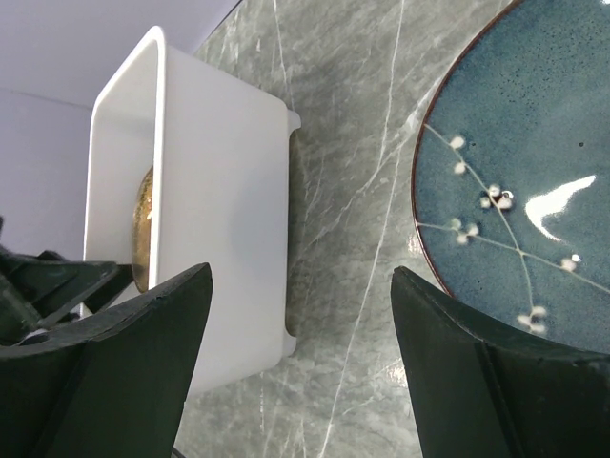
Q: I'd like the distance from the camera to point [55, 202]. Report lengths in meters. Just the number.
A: 0.796
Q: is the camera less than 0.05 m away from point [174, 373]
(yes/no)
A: No
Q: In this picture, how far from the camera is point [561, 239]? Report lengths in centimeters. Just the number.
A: 20.5
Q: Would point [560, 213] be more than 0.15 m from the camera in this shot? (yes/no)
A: Yes
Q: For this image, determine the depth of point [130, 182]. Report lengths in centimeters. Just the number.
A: 52.2
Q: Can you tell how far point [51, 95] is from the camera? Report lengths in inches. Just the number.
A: 31.9
